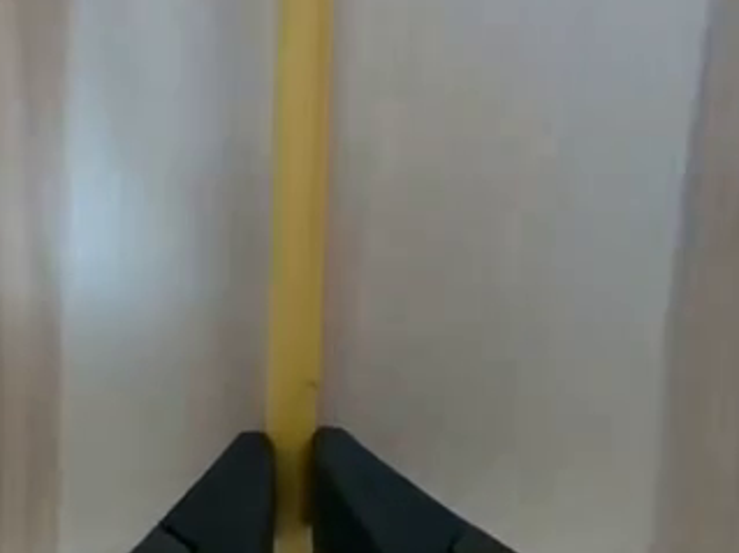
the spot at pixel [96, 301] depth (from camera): 109 mm
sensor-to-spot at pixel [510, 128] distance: 114 mm
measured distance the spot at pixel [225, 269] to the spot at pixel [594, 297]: 54 mm
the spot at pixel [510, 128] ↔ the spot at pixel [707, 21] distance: 30 mm
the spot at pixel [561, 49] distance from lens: 114 mm
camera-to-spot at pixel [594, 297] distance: 116 mm
